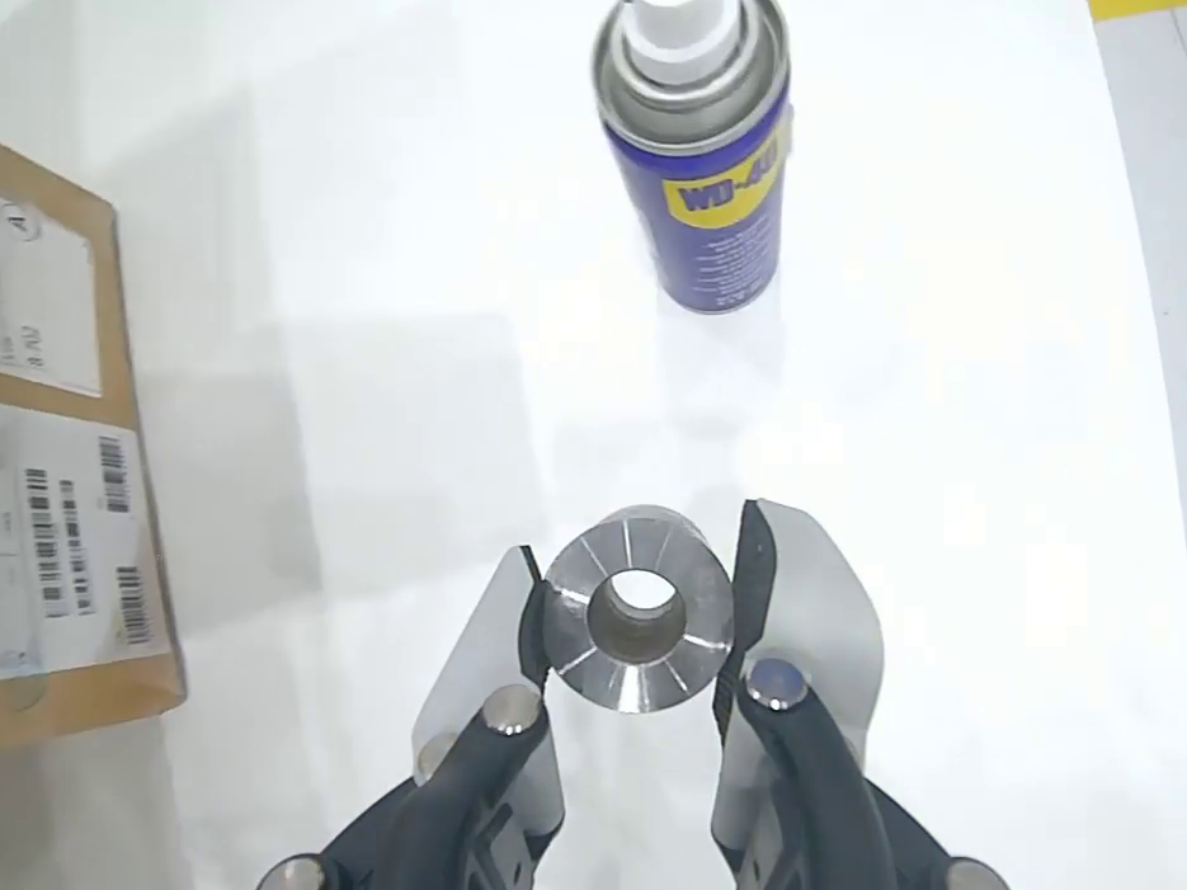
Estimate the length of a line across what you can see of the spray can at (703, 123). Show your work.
Real span: about 4.3 cm
Endpoints: (602, 123), (791, 123)
Span in the image = 791 - 602 = 189 px
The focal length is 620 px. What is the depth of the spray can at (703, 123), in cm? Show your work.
Depth = focal length * real span / span in the image = 620 * 4.3 / 189 = 14.1 cm
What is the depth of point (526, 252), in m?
0.234
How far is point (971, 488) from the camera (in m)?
0.206
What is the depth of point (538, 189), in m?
0.234
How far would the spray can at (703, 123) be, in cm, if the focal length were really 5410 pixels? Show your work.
Depth = focal length * real span / span in the image = 5410 * 4.3 / 189 = 123.1 cm
